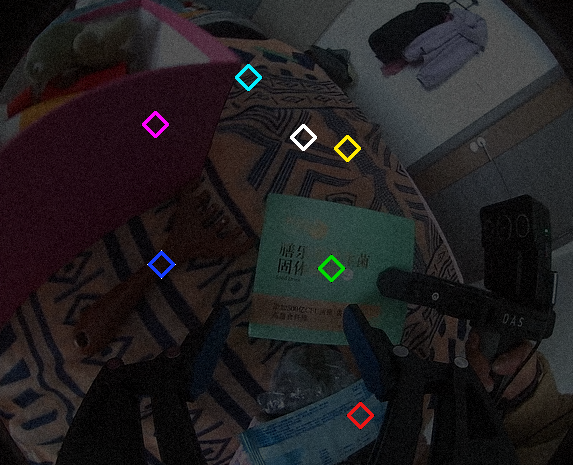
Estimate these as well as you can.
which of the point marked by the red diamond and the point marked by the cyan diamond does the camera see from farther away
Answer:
the point marked by the cyan diamond
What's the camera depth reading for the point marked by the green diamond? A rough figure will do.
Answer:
about 14 cm
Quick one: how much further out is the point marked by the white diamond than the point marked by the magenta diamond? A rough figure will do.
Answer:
about 17 cm
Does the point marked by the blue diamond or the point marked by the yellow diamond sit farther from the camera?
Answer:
the point marked by the yellow diamond
